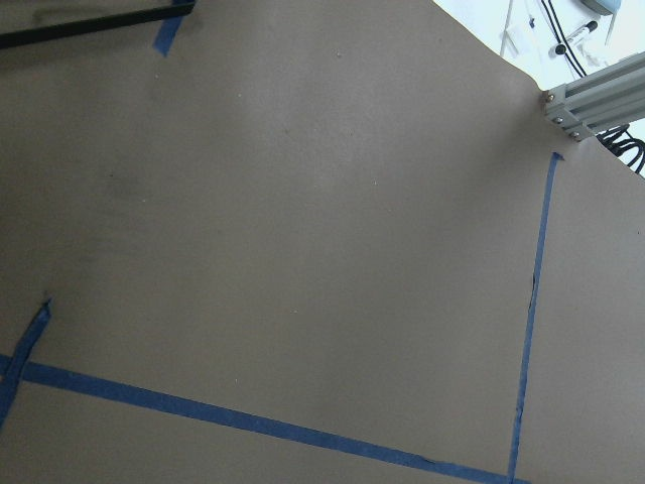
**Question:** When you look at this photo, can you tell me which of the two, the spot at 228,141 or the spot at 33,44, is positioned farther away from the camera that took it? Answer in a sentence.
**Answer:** The spot at 228,141 sits farther back.

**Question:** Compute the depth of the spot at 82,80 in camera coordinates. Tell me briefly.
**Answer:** 27.7cm from the camera.

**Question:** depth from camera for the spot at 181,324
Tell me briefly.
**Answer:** Approximately 29.0cm.

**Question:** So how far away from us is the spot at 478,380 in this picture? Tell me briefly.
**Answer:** Estimated at 41.5cm.

